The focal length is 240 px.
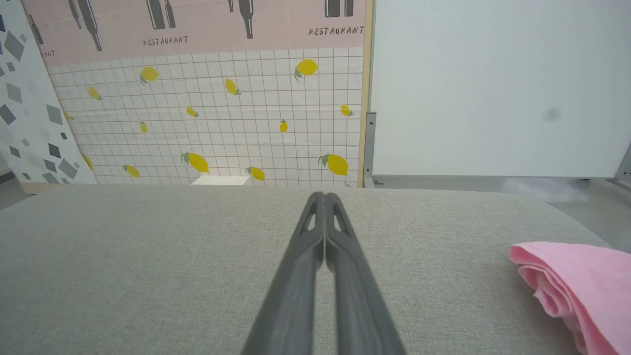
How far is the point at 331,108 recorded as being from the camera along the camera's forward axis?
0.861 meters

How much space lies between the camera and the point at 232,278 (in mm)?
262

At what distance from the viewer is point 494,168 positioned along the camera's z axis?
103.9cm

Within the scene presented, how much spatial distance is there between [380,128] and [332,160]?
267 mm

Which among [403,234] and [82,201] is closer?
[403,234]

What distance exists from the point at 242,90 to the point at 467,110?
863mm

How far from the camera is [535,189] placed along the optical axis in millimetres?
1055

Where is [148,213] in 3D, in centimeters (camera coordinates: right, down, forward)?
(-27.0, 6.0, 38.9)

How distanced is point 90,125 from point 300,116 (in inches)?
36.51

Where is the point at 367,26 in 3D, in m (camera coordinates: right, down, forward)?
(0.159, -0.463, 0.744)

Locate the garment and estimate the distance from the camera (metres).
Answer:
(576, 281), 0.188 metres

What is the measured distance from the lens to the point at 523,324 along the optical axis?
20.5 cm

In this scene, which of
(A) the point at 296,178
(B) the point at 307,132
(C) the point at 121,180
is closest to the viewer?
(B) the point at 307,132

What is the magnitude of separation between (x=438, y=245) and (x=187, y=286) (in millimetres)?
289

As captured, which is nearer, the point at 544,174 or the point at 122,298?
the point at 122,298

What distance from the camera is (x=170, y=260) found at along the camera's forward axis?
0.289m

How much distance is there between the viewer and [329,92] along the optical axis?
0.840 meters

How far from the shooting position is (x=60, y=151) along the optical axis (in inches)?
43.18
